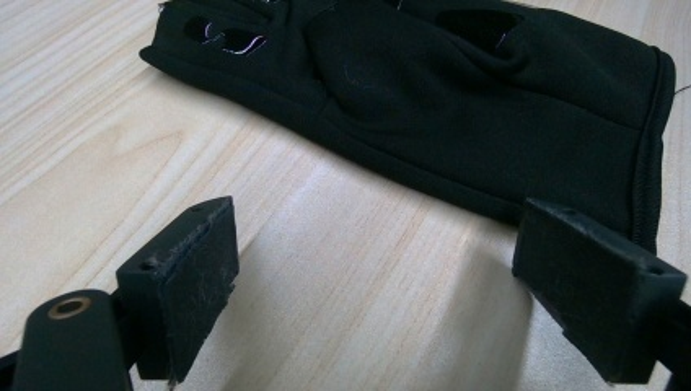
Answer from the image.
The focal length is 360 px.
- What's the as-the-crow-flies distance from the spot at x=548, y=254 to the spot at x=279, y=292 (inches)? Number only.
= 2.7
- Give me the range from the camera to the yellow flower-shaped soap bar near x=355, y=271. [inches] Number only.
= not visible
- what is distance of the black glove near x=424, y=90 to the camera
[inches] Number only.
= 4.6
